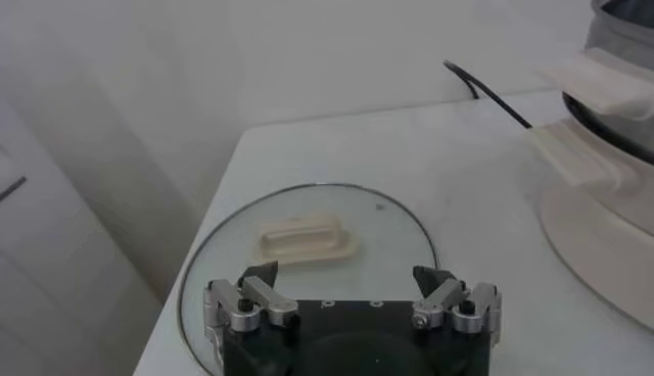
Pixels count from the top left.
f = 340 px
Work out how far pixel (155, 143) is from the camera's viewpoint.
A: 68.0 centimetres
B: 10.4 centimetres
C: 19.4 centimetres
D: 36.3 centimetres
A

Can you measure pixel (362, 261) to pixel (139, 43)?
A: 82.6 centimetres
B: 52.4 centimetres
B

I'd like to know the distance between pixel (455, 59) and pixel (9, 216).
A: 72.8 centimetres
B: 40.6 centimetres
A

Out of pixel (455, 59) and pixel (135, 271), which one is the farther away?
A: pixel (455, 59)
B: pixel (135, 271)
B

